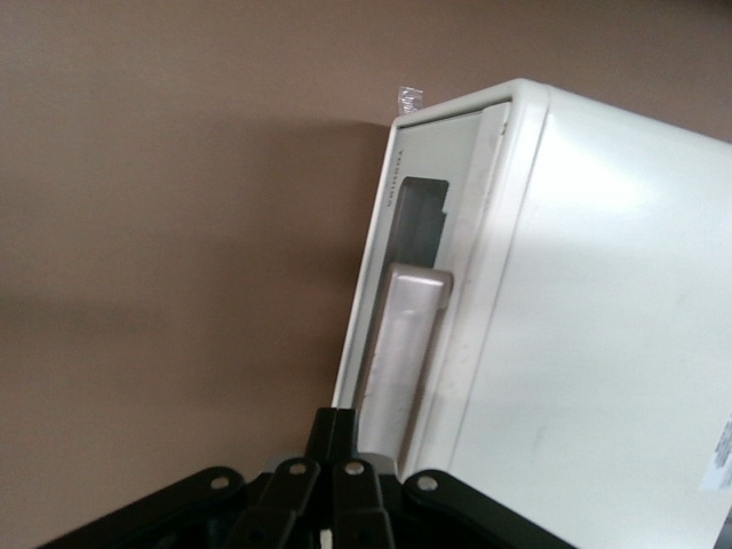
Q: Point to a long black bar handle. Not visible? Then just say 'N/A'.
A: N/A
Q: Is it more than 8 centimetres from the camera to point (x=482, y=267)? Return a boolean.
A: True
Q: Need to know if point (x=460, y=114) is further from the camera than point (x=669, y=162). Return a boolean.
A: True
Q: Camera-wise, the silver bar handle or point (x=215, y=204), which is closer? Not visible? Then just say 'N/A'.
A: The silver bar handle
